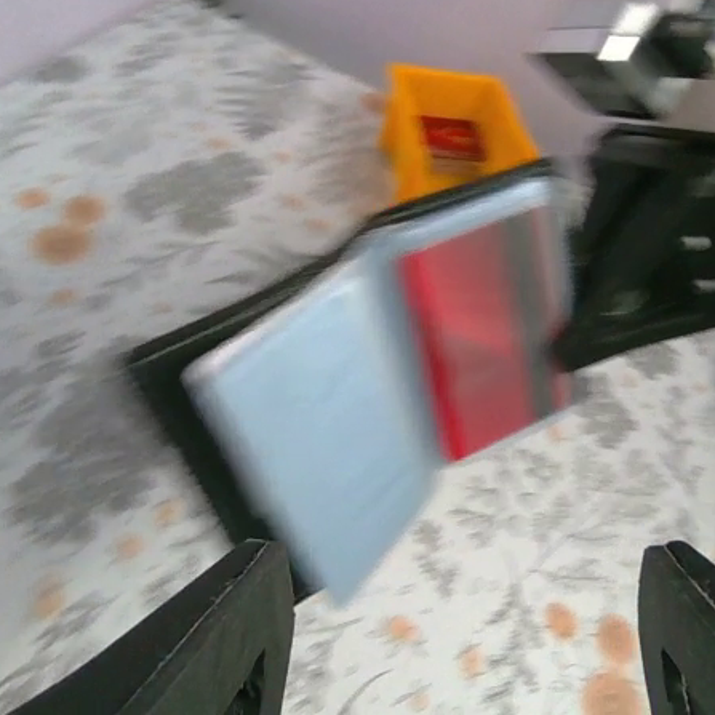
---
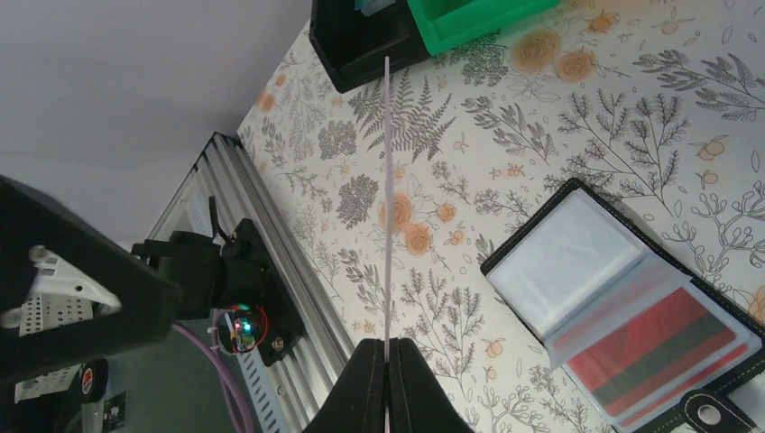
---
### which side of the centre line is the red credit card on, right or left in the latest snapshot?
Right.

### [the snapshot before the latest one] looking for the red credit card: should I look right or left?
Right.

